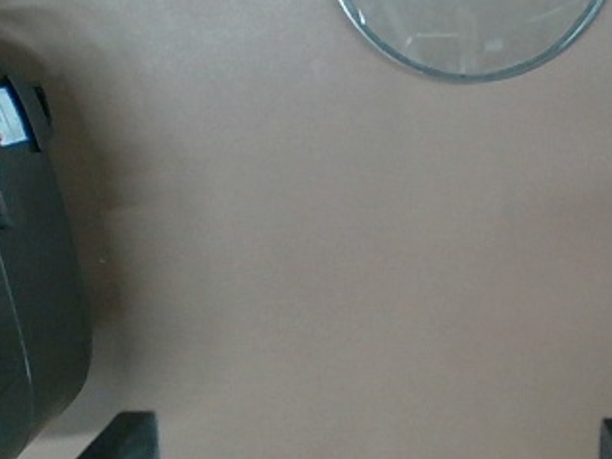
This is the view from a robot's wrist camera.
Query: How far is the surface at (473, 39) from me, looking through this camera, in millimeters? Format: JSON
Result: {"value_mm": 606}
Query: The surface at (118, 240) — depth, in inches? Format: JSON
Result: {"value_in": 28.2}
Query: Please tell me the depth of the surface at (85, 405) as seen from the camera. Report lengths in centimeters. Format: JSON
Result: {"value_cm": 77.1}
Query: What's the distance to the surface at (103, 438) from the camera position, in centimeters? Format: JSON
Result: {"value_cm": 14.7}
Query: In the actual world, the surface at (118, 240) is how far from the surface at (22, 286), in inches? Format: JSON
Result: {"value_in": 5.1}
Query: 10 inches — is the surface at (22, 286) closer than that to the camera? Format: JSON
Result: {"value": false}
